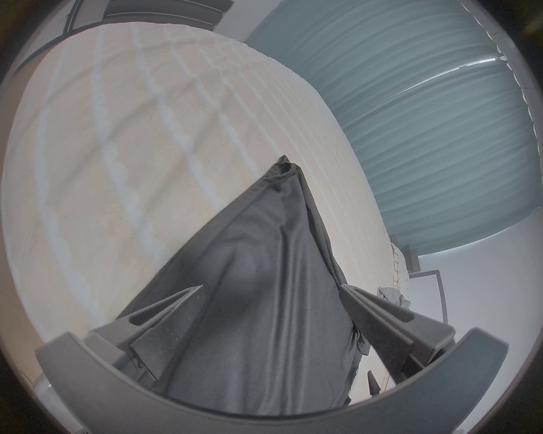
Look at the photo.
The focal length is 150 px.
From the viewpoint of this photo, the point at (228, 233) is 14.9cm away.
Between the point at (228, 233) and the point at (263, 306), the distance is 9.1cm.
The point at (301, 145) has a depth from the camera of 32.9cm.
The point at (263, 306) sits 14.7cm from the camera.
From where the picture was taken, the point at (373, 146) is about 111.2cm away.
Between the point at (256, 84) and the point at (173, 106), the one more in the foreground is the point at (173, 106).
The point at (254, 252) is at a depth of 16.4cm.
